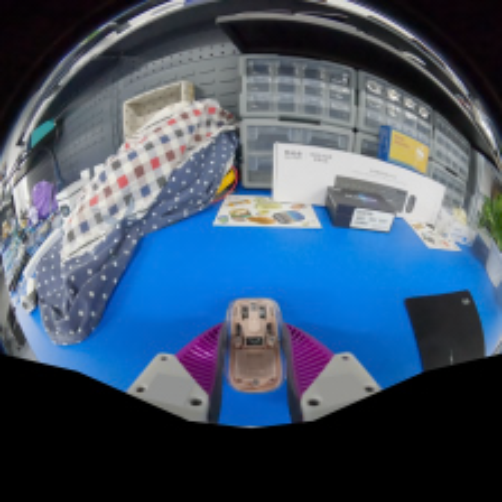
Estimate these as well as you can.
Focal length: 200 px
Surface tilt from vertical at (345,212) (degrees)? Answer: 3
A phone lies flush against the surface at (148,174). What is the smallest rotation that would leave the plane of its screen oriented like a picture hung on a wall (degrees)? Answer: 12
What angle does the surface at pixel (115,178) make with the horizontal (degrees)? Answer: 59
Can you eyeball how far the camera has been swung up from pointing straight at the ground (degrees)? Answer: 52
